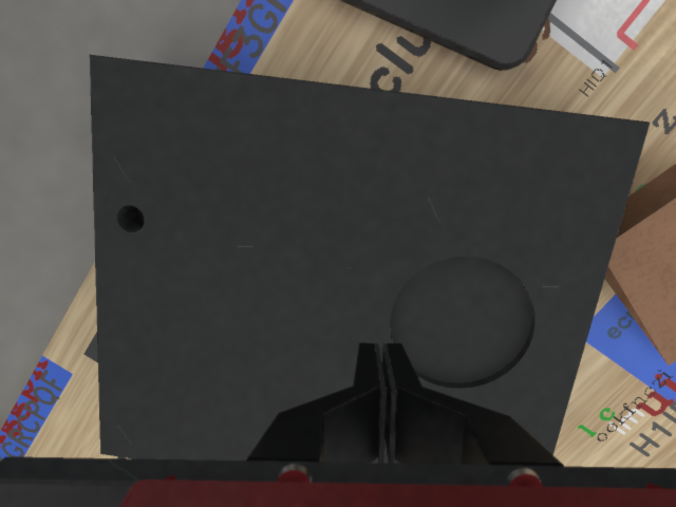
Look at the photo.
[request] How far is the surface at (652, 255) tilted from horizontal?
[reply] 17 degrees
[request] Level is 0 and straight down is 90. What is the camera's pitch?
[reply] 74 degrees
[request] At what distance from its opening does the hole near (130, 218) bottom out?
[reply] 1.5 centimetres
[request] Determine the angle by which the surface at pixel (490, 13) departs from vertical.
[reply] 90 degrees
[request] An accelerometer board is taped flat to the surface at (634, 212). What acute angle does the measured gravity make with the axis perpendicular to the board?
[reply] 90 degrees
